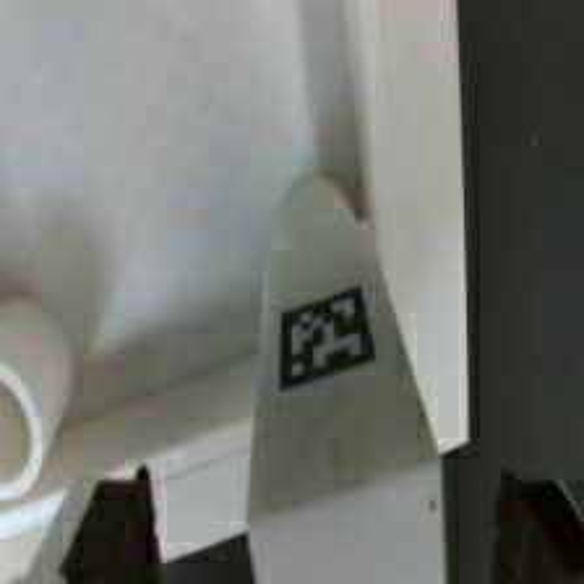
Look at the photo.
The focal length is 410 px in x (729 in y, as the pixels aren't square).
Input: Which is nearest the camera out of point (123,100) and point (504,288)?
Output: point (123,100)
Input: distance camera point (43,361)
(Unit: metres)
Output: around 0.145 m
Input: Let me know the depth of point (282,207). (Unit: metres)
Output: around 0.146 m
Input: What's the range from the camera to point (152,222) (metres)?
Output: around 0.150 m
